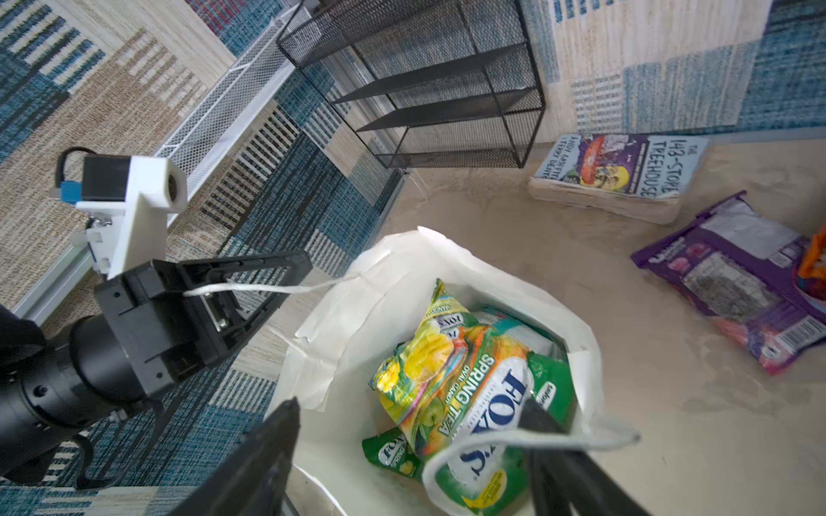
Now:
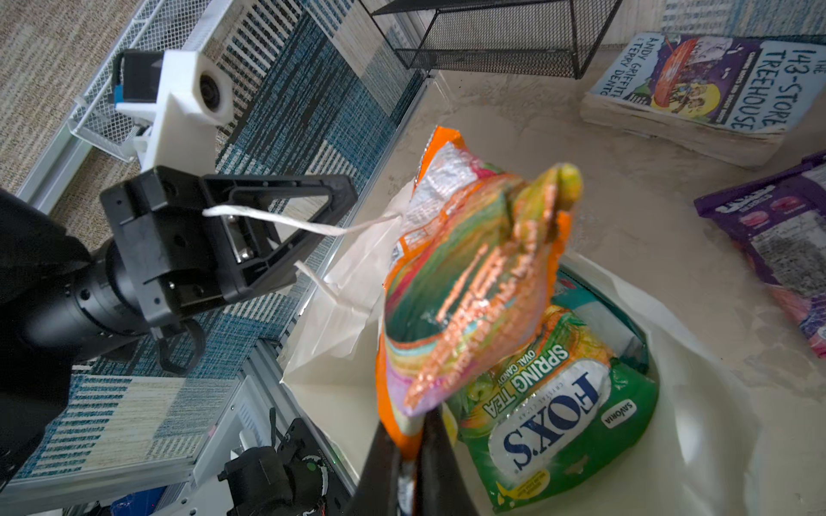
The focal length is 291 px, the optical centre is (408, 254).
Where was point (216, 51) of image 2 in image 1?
[227, 164]
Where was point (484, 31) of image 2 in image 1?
[447, 138]
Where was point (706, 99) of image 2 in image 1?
[619, 177]
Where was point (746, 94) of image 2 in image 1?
[646, 171]
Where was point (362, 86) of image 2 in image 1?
[348, 183]
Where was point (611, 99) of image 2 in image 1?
[550, 181]
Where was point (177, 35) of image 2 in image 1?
[197, 154]
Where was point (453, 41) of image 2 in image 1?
[422, 146]
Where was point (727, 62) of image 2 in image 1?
[628, 150]
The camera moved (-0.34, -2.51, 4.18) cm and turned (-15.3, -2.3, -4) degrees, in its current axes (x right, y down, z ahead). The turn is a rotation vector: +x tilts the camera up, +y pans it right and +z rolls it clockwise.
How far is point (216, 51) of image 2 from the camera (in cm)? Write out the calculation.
In image 1: (227, 164)
Lens distortion: small, but non-square pixels can throw off triangulation
Depth ≈ 44.2 cm
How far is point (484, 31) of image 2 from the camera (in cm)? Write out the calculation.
In image 1: (447, 138)
Lens distortion: small, but non-square pixels can throw off triangulation
Depth ≈ 55.0 cm
